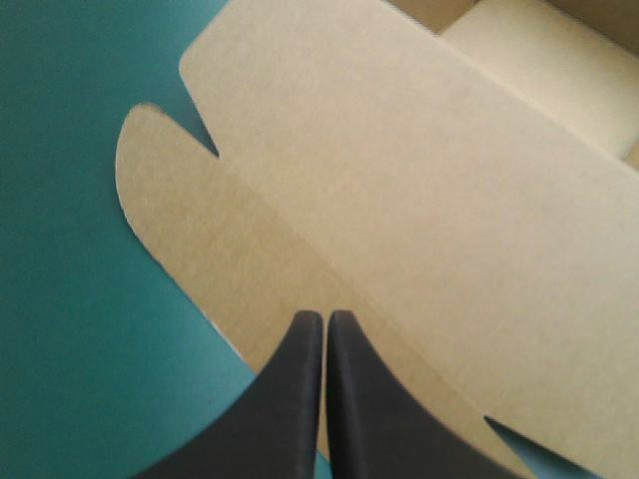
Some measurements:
In terms of distance to the camera, between the surface at [606, 127] and the surface at [470, 464] the larger belongs to the surface at [606, 127].
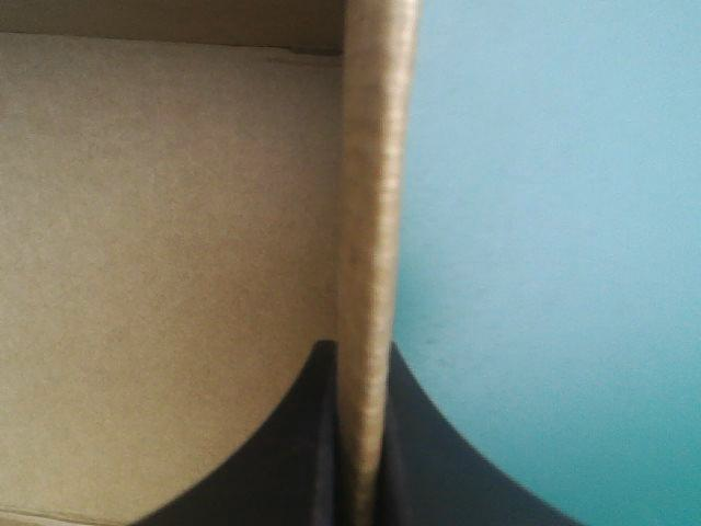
In terms of distance to the camera, between the surface at [102, 277] and the surface at [577, 313] the larger belongs to the surface at [577, 313].
